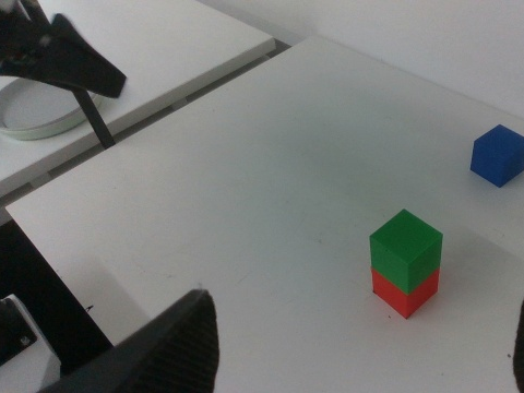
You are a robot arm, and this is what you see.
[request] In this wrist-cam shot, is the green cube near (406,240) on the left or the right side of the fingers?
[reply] Right.
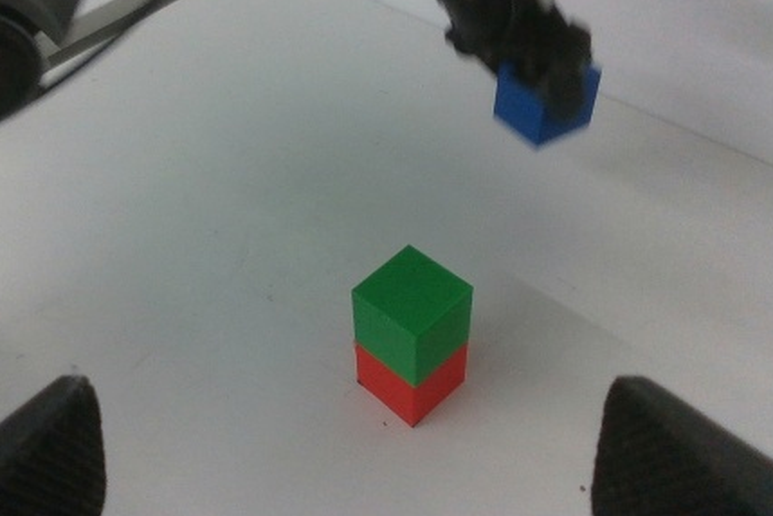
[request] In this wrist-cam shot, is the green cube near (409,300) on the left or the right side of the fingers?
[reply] Right.
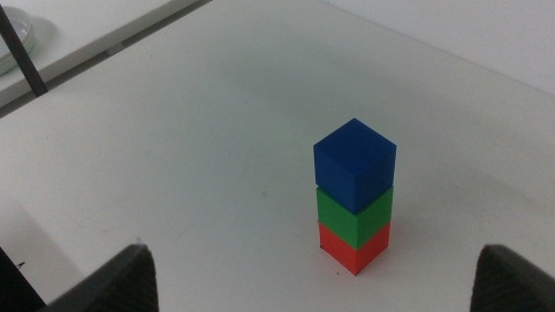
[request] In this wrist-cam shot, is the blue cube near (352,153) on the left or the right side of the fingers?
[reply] Right.
